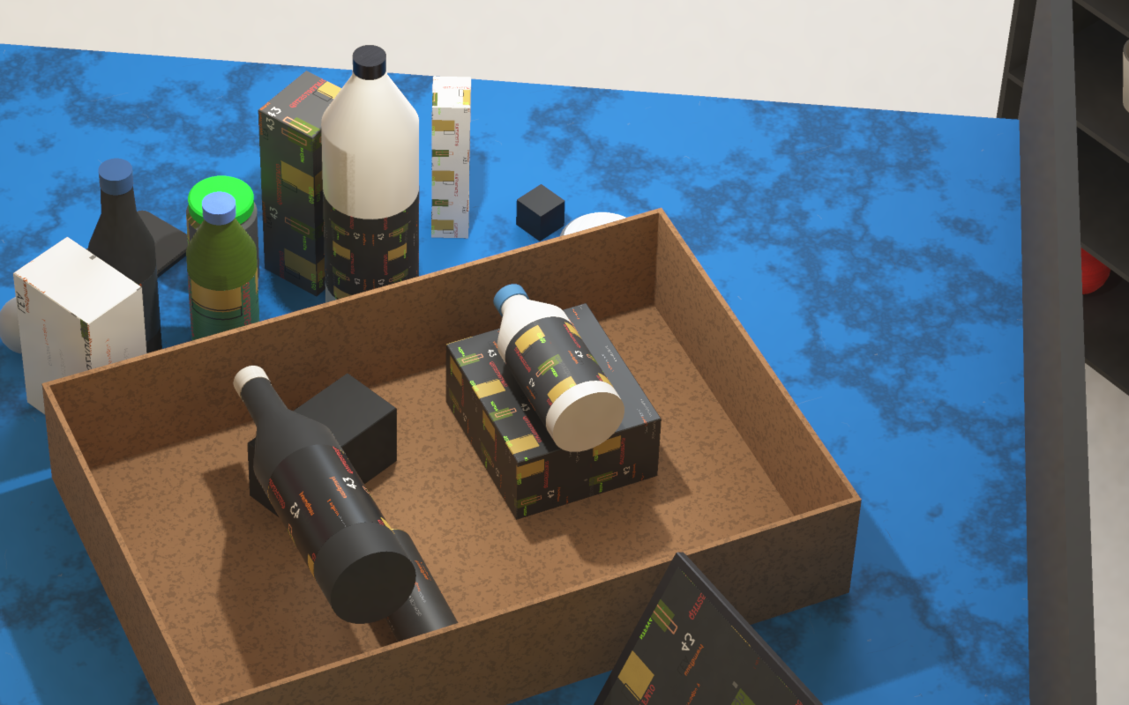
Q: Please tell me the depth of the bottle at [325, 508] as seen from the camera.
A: Approximately 2.94 metres.
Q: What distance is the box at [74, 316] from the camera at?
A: Approximately 3.08 metres.
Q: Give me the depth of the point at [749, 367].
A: Approximately 3.16 metres.
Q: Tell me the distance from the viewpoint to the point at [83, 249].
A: Approximately 3.14 metres.
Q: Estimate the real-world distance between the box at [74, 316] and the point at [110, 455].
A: Approximately 0.15 metres.
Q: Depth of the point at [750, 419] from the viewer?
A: Approximately 3.19 metres.
